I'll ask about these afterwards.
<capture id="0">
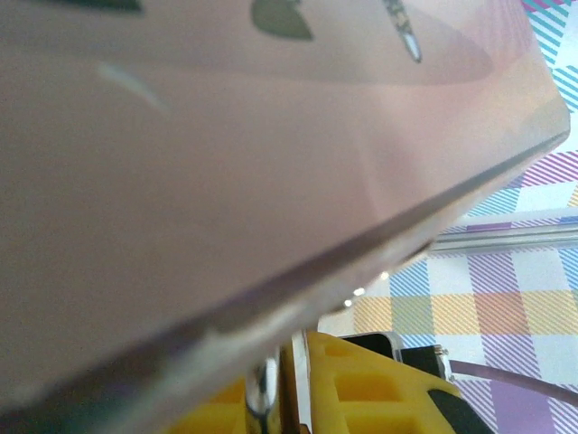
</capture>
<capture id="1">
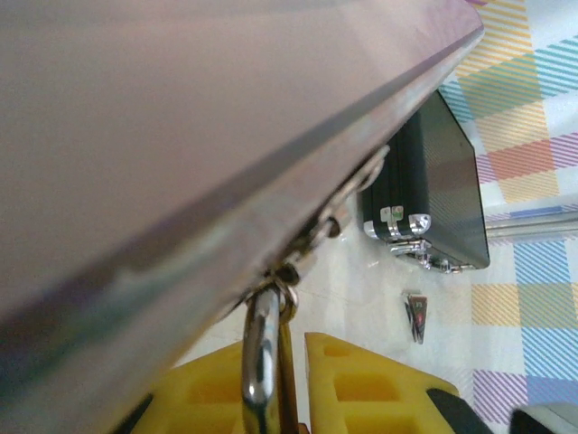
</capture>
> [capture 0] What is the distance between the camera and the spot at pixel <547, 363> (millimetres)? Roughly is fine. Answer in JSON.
{"result_mm": 660}
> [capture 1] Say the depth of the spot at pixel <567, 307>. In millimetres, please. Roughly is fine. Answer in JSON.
{"result_mm": 655}
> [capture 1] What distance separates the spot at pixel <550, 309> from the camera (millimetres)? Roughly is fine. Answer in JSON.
{"result_mm": 667}
